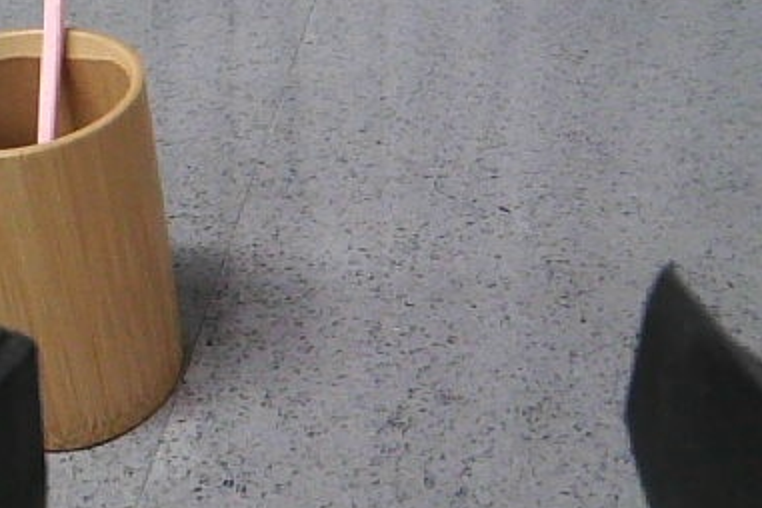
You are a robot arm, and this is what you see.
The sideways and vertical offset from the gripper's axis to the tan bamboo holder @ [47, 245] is 0.086 metres left and 0.073 metres down.
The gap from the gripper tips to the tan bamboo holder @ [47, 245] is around 0.208 metres.
